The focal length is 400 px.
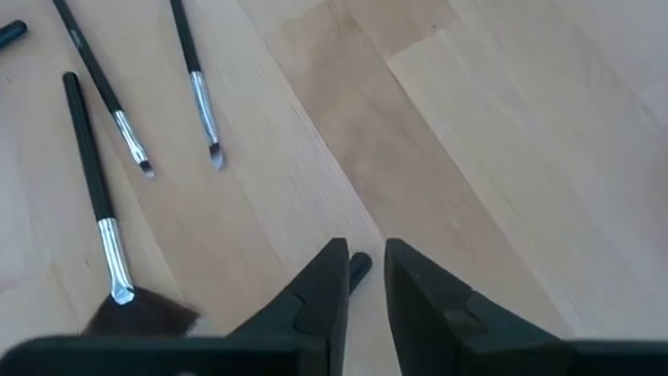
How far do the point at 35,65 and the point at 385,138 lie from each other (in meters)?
0.19

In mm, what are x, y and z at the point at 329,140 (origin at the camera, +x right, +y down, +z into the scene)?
(-2, -23, 194)

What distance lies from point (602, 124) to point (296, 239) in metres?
0.16

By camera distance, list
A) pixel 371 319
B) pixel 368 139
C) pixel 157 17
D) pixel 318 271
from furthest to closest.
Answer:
pixel 157 17
pixel 368 139
pixel 371 319
pixel 318 271

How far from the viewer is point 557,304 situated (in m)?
0.17

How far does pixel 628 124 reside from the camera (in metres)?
0.19

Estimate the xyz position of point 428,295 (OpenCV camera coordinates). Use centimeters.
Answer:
(1.8, 2.0, 7.3)

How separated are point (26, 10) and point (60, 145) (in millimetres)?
88

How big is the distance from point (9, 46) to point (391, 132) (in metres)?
0.21

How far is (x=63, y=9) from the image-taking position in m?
0.22

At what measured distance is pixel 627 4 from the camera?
0.20m

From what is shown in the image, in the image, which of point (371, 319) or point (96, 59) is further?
point (96, 59)

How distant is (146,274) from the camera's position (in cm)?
18.2

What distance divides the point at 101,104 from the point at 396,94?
6.01 inches

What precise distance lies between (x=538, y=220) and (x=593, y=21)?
4.38 inches

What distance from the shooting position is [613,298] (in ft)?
0.56

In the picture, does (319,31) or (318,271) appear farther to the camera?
(319,31)

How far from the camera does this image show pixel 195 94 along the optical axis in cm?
20.2

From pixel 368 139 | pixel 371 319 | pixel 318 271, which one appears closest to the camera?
pixel 318 271

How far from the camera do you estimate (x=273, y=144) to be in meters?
0.20

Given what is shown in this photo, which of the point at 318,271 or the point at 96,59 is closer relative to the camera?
the point at 318,271

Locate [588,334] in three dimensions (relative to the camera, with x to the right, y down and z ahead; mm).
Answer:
(109, 63, 166)

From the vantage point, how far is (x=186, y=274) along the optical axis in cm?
18.1
